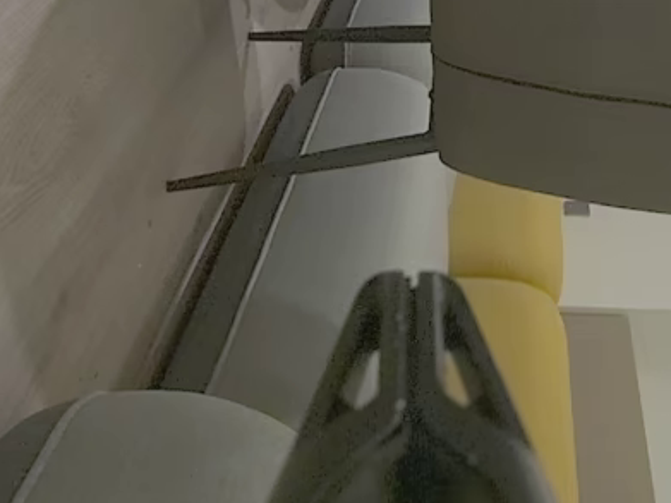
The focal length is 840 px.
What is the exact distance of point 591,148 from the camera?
3.443 feet

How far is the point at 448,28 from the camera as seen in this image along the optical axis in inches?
40.78

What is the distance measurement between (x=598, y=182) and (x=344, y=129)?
2.209ft

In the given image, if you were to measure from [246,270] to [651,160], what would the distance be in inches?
24.58

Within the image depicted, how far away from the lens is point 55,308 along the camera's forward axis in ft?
3.207

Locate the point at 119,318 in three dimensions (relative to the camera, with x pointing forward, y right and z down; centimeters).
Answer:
(112.9, -27.7, 8.4)

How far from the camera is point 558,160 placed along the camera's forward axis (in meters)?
1.087

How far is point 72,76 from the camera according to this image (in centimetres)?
98.0

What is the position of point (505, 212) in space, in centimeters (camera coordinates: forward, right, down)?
(238.3, 48.8, -11.6)

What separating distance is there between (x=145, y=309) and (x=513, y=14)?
0.643 meters

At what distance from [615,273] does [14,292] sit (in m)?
2.294

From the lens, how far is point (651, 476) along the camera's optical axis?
8.261ft

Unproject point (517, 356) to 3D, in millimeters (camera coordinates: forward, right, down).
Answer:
(2051, 447, 255)

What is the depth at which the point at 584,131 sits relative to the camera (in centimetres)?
103.5

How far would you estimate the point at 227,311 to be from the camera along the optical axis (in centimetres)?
124.1

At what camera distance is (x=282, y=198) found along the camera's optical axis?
1461mm
